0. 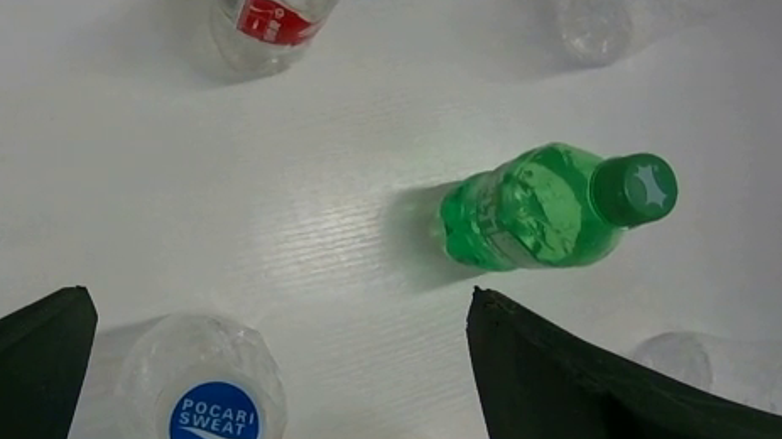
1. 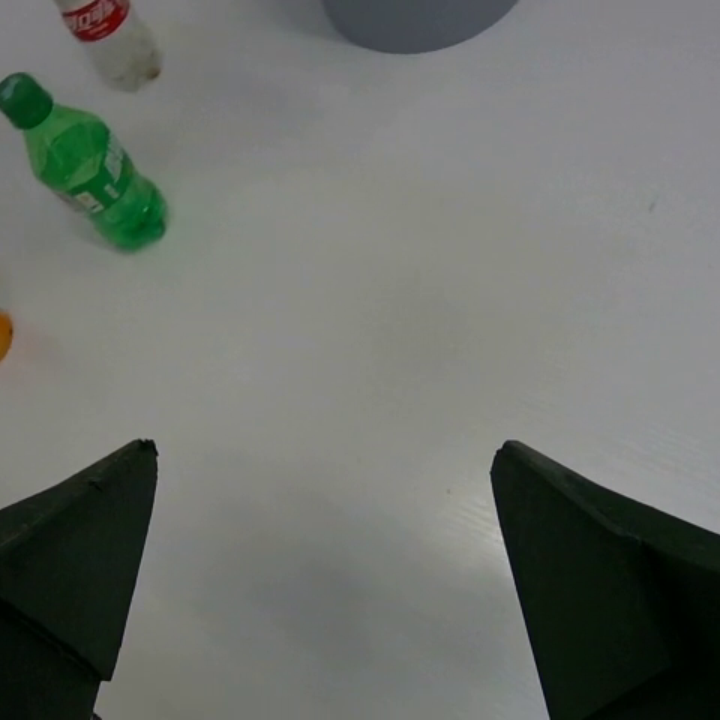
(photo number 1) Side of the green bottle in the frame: left.
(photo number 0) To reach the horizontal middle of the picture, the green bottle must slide left.
